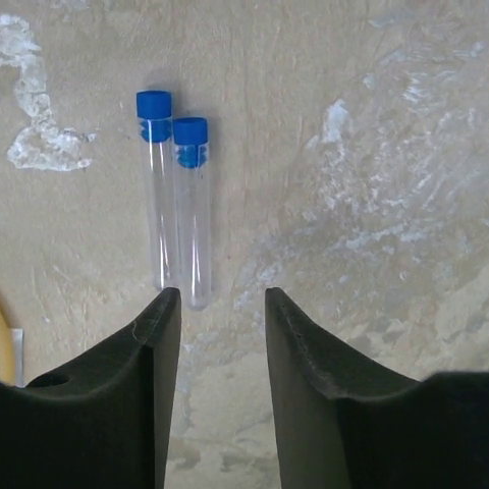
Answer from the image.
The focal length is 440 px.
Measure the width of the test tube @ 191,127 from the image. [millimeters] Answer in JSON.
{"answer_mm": 14}

